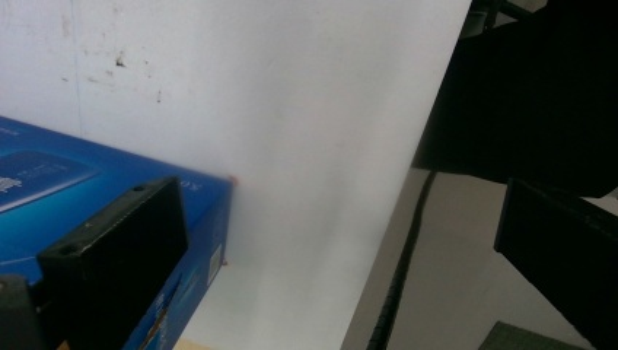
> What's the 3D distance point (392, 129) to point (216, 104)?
Roughly 148 mm.
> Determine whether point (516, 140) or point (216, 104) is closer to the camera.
Point (216, 104) is closer to the camera.
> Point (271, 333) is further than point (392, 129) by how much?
99 mm, approximately.
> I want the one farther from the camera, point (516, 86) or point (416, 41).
I think point (516, 86).
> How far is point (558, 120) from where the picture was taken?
339 mm, roughly.
